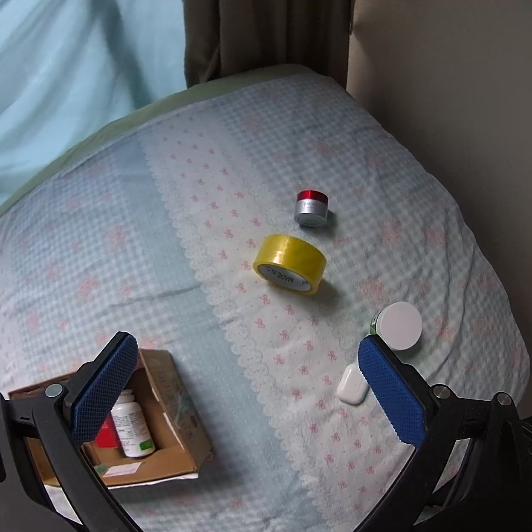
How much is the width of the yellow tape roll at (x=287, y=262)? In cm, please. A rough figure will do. 9
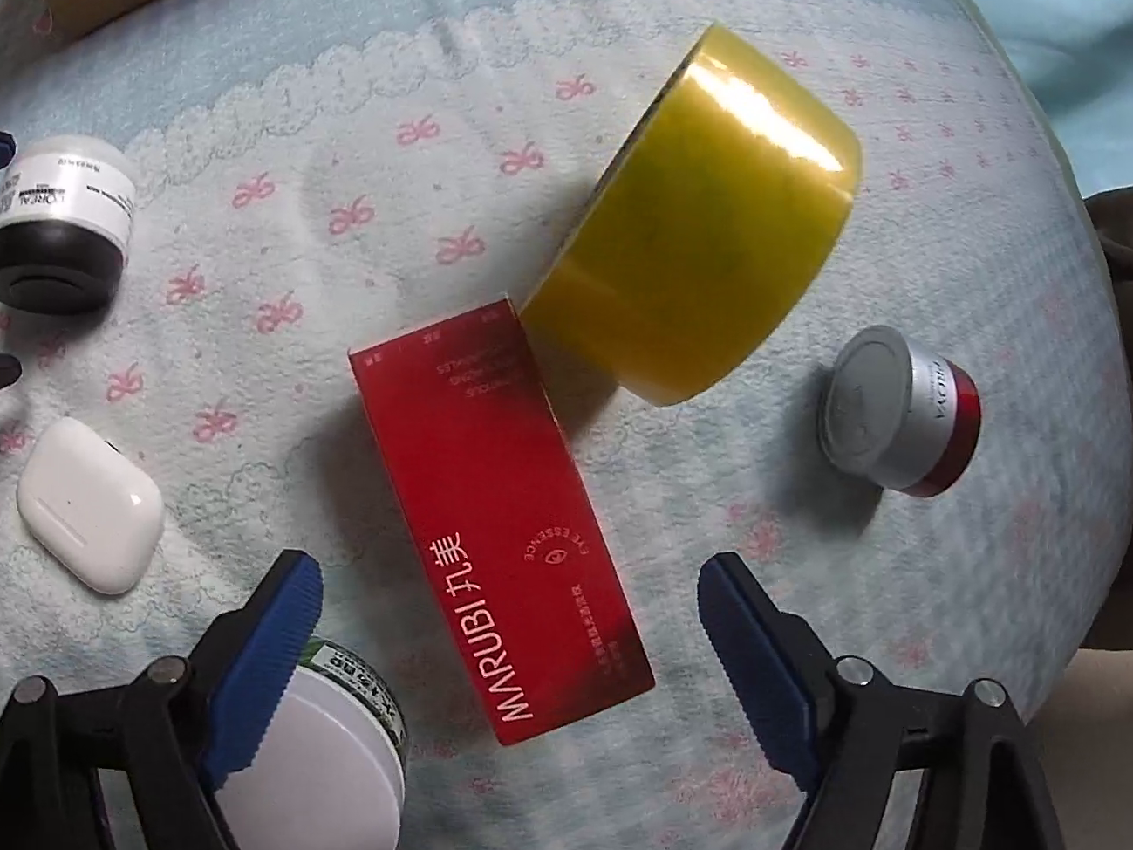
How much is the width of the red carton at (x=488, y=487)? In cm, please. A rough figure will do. 4
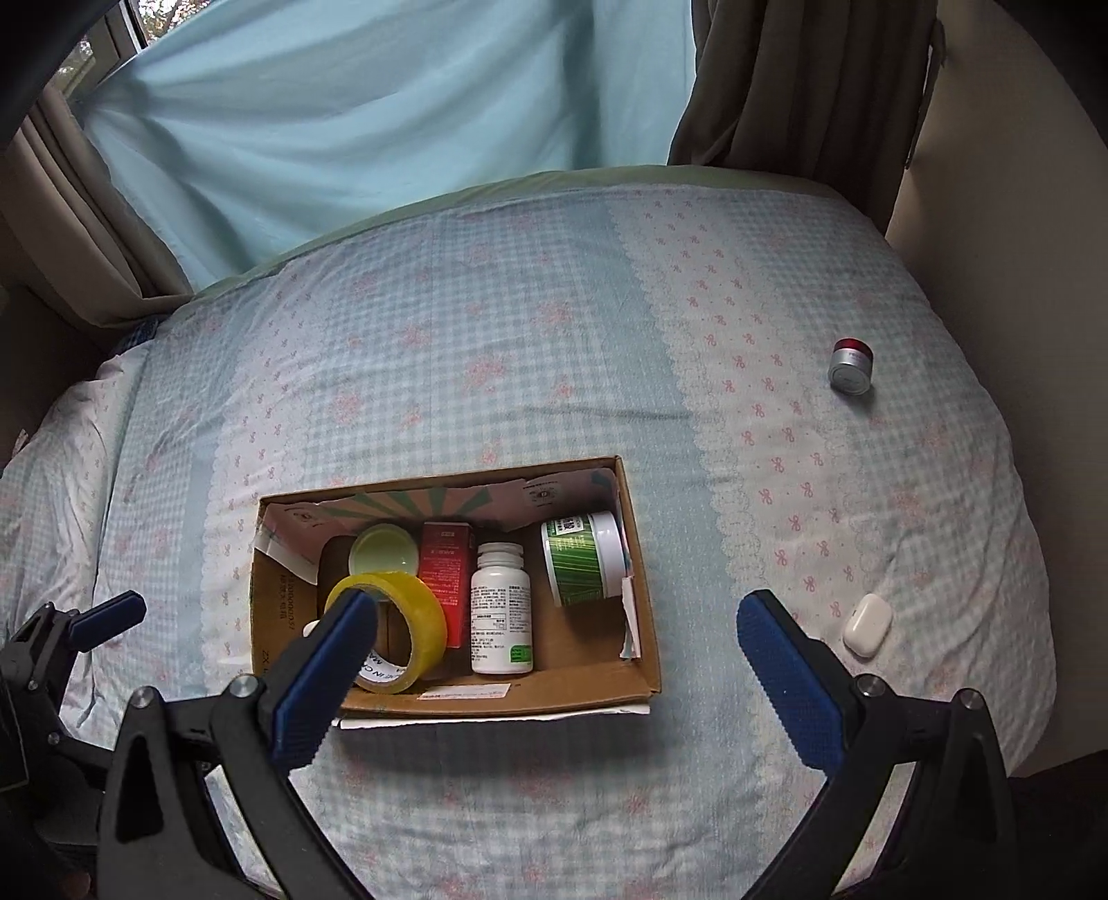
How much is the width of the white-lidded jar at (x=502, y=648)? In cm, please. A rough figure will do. 5
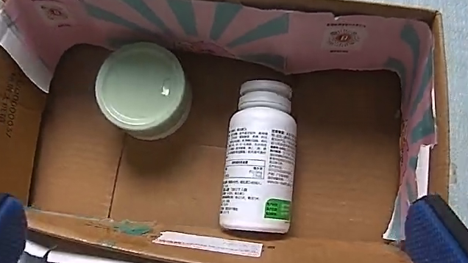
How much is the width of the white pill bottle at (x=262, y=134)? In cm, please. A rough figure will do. 5
